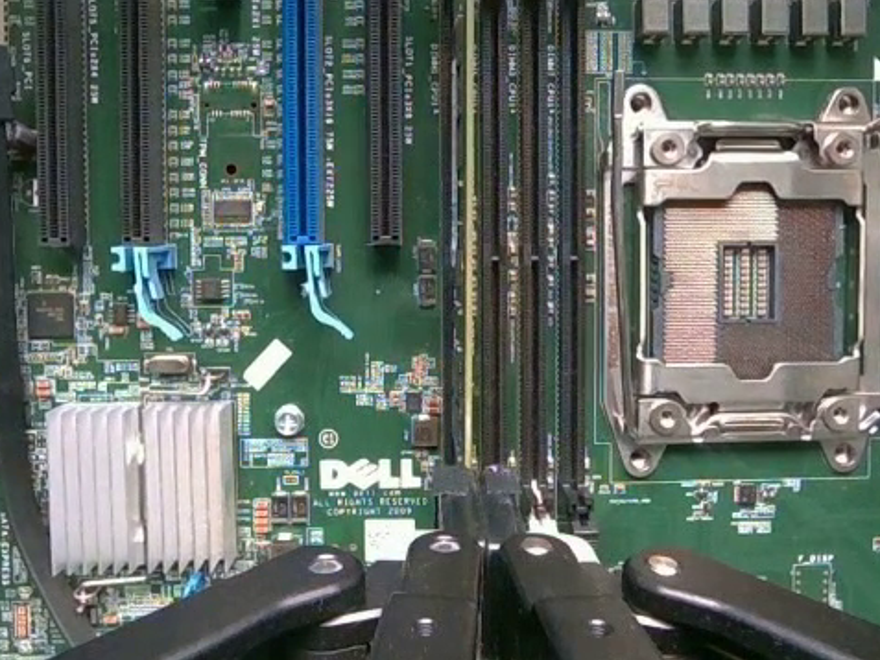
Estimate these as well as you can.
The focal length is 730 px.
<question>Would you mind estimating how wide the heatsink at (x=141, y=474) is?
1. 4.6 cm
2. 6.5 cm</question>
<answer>1</answer>
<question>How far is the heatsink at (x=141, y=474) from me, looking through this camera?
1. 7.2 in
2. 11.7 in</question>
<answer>1</answer>
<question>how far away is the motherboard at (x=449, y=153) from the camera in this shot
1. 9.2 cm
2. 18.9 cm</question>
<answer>2</answer>
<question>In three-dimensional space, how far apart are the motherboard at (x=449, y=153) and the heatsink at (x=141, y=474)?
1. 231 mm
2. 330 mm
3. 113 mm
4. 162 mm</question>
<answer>3</answer>
